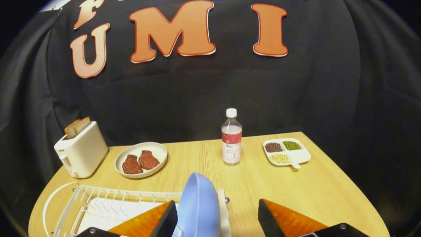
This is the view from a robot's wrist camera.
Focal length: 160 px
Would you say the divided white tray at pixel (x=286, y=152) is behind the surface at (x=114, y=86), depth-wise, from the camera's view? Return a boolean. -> False
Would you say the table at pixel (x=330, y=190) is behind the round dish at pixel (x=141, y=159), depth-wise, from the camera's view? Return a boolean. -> False
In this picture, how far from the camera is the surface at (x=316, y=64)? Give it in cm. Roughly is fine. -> The depth is 55 cm.
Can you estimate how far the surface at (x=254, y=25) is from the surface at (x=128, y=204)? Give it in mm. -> About 776 mm.
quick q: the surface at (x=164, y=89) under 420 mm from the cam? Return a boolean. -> False
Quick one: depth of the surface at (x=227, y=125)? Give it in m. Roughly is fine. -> Somewhere near 0.42 m.
